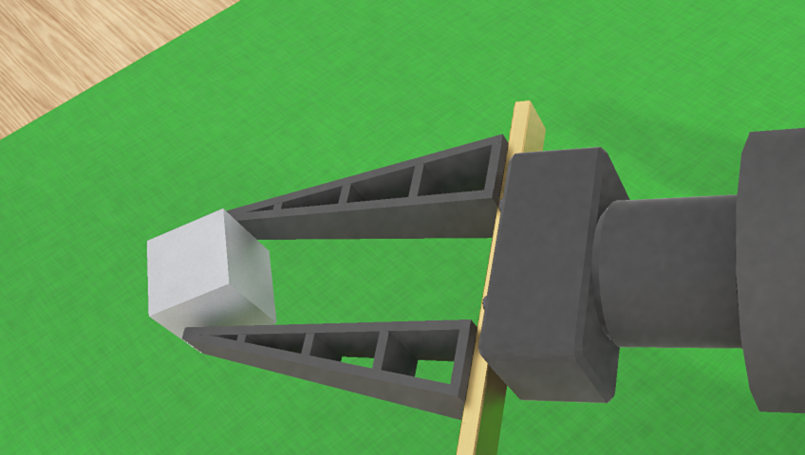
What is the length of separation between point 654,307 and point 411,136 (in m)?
0.42

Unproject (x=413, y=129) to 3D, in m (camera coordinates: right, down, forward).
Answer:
(0.007, -0.065, 0.706)

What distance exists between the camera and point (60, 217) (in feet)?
2.28

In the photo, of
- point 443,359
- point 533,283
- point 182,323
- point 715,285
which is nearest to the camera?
point 715,285

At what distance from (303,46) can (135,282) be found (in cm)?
23.0

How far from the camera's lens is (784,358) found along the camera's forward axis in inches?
10.67

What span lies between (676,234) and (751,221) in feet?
0.10

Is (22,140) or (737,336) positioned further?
(22,140)

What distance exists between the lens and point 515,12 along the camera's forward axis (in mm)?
773

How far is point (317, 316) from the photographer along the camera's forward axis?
61.2cm

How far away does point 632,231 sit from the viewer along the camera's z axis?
30.3 cm

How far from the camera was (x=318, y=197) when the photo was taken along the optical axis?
382mm

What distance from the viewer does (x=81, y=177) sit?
718mm

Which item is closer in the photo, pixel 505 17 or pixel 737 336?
pixel 737 336

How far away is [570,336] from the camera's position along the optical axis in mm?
298

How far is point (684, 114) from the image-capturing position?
68.1cm

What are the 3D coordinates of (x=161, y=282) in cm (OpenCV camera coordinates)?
(-8.6, 2.0, 37.9)

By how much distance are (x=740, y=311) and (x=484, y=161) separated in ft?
0.38

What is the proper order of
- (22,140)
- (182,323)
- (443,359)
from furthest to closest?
(22,140)
(182,323)
(443,359)

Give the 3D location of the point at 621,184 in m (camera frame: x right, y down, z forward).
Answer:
(0.070, -0.014, 0.341)

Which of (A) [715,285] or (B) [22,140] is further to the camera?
(B) [22,140]

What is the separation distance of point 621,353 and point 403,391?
10.50 inches

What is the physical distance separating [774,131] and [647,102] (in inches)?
15.94
